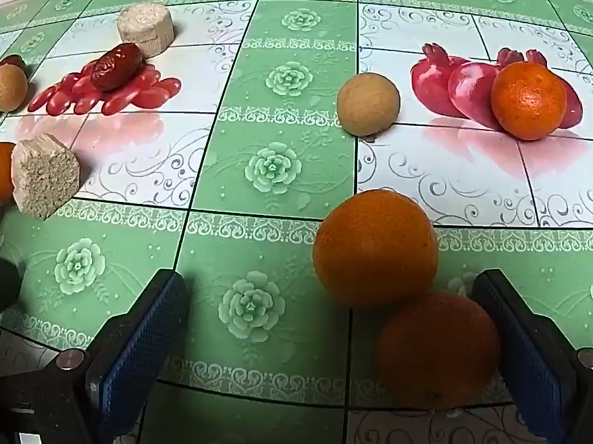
Prompt: Drag the small orange located at [528, 95] horizontally toward the nearest side edge of the frame. Which of its sides is at the front, left or right?
Response: right

Prompt: Of the small round brown fruit located at [367, 100] and the small orange located at [528, 95], how many sit further right in the photo than the small orange located at [528, 95]: one or none?
Response: none

Prompt: Taking image rows numbered from the bottom, is the row of the tan round fruit located at [438, 351] minus the row of the small round brown fruit located at [367, 100] positive or negative?
Response: negative

Prompt: Were the two exactly the same model, which would appear tinier in this gripper's view, the small orange located at [528, 95] or the tan round fruit located at [438, 351]?
Response: the small orange

Prompt: Turn the image upside down: which of the small orange located at [528, 95] or the tan round fruit located at [438, 351] would now appear higher?
Response: the tan round fruit

